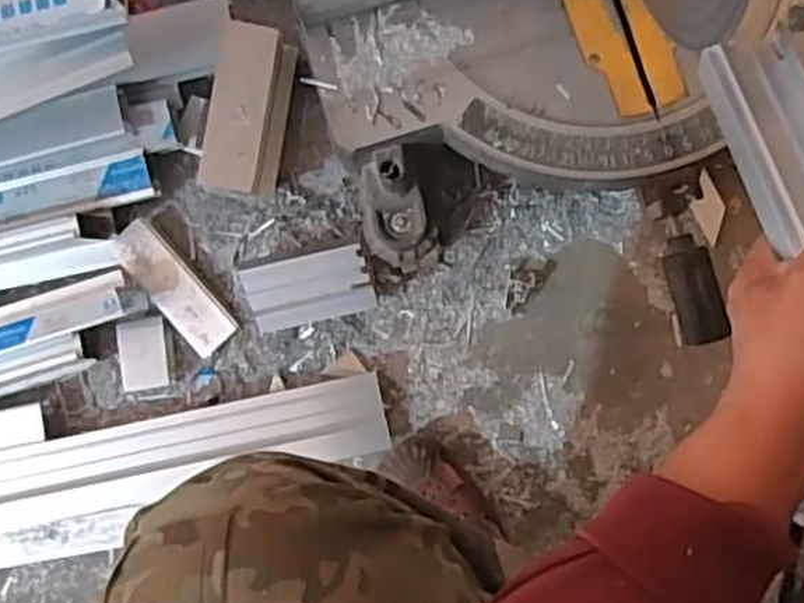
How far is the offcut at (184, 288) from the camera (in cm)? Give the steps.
Opposite edges: (124, 229), (223, 345)
Real size ~ 14.0 cm
Size in the image = sqrt((223 - 124)**2 + (345 - 229)**2) = 153 px
Focal length ~ 830 px
Distance = focal length * real size / size in the image = 830 * 14.0 / 153 = 75.9 cm
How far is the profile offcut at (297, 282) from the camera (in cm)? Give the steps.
Opposite edges: (245, 302), (368, 273)
Real size ~ 11.3 cm
Size in the image = sqrt((368 - 245)**2 + (302 - 273)**2) = 126 px
Distance = focal length * real size / size in the image = 830 * 11.3 / 126 = 74.4 cm
